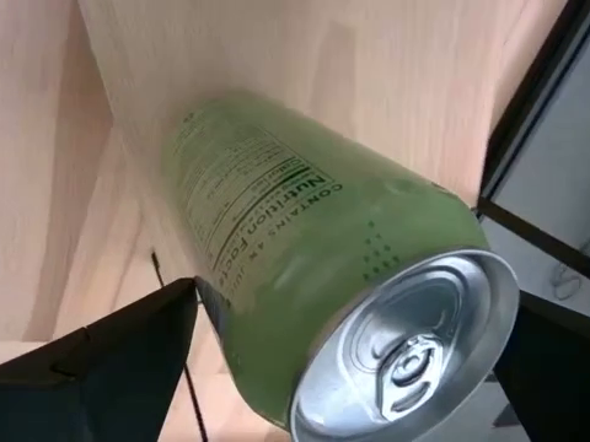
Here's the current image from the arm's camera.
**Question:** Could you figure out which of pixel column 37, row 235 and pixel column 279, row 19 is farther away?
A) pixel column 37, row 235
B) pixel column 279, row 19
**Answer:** A

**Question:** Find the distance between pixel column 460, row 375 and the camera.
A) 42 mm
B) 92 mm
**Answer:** B

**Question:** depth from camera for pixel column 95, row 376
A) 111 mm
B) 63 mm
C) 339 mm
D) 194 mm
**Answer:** B

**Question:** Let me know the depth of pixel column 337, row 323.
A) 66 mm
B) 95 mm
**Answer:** A

